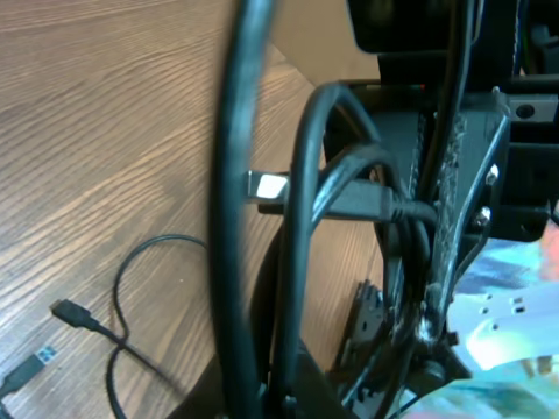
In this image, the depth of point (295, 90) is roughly 0.817 metres.
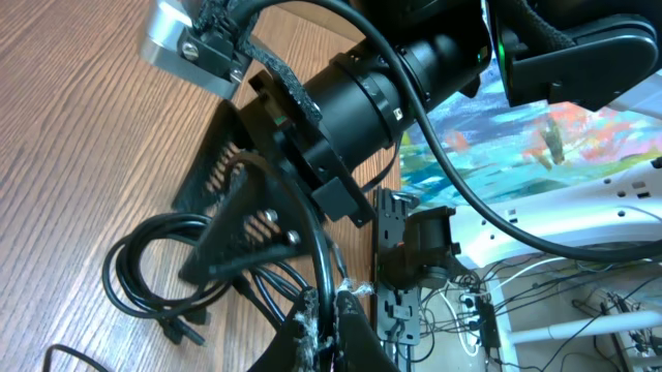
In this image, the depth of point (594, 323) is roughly 1.271 metres.
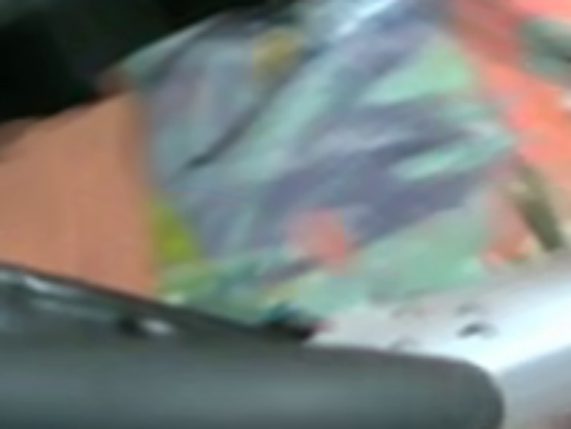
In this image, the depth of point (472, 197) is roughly 1.159 metres.
